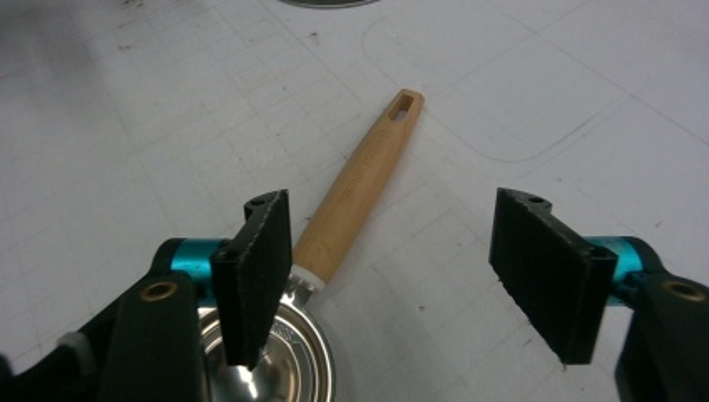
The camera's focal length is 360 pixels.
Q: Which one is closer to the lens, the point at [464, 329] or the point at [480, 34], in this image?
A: That's the point at [464, 329].
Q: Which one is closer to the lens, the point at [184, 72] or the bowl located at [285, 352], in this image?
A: That's the bowl located at [285, 352].
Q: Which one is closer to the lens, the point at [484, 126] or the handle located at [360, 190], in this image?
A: That's the handle located at [360, 190].
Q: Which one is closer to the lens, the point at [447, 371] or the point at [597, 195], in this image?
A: That's the point at [447, 371].
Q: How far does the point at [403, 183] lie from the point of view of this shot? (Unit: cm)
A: Its depth is about 18.7 centimetres.
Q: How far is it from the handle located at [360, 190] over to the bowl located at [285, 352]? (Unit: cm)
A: Approximately 7.7 centimetres.
